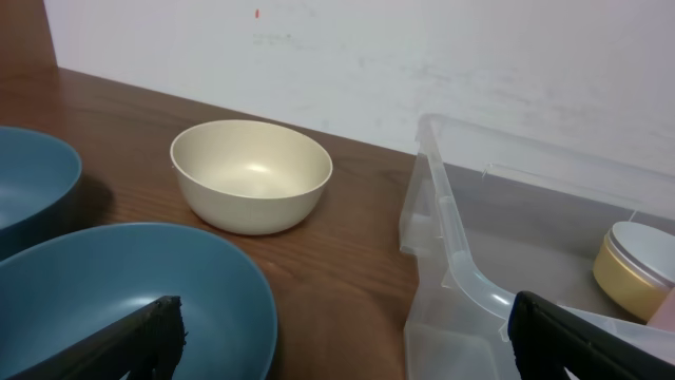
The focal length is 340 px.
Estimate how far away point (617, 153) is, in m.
0.569
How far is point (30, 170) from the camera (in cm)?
32.8
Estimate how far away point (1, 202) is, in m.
0.317
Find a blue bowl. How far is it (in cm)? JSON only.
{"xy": [82, 279], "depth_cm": 24.1}
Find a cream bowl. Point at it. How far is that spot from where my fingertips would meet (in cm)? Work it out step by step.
Where the fingertips would meet: pixel (336, 312), depth ≈ 9.5 cm
Cream bowl: pixel (254, 169), depth ≈ 43.8 cm
Forward = object depth - fingertip depth = 43.8 - 9.5 = 34.3 cm
Right of the fingertips ≈ -10.8 cm
Down from the fingertips ≈ -6.1 cm
Straight-line distance = sqrt(forward^2 + right^2 + down^2) = sqrt(34.3^2 + (-10.8)^2 + (-6.1)^2) = 36.5 cm
